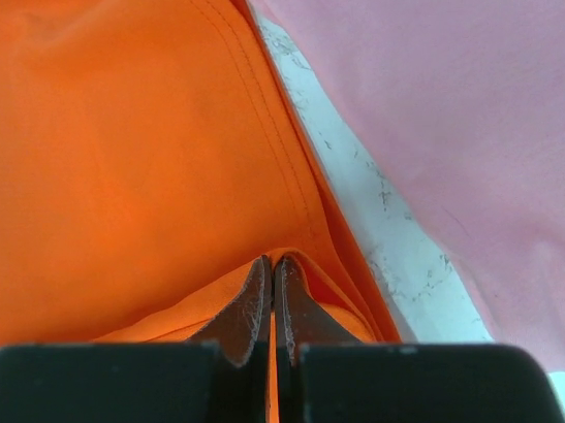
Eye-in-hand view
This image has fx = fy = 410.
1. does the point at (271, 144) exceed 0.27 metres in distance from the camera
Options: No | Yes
No
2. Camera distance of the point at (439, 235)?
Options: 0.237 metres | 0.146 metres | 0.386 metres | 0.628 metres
0.146 metres
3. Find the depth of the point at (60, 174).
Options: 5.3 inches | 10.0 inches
10.0 inches
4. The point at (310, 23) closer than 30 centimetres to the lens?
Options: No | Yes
Yes
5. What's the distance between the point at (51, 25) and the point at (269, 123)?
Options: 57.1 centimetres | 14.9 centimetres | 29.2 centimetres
14.9 centimetres
